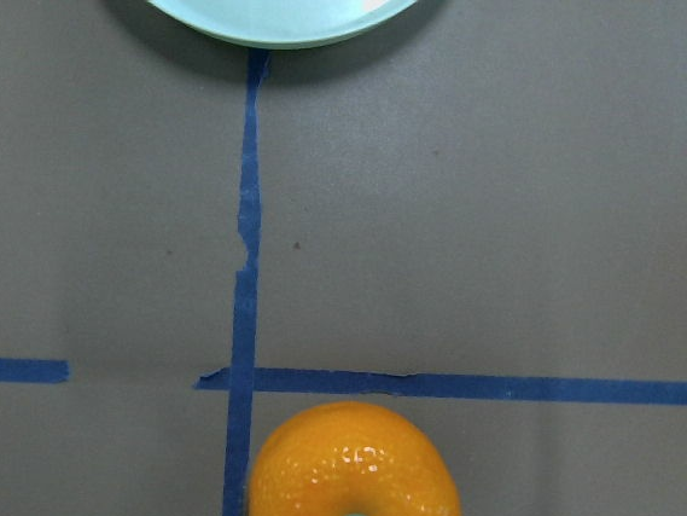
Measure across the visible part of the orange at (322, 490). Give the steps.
Real size ≈ 7.0 cm
Edges: (249, 490), (455, 490)
Apparent size = 455 - 249 = 206 px
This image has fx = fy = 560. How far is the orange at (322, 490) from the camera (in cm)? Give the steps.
Distance from the camera = focal length × real size / apparent size = 560 × 7.0 / 206 = 19.0 cm
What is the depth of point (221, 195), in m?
0.243
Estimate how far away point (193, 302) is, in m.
0.237
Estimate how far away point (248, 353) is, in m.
0.235
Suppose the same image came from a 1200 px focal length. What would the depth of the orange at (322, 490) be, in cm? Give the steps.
Distance from the camera = focal length × real size / apparent size = 1200 × 7.0 / 206 = 40.8 cm
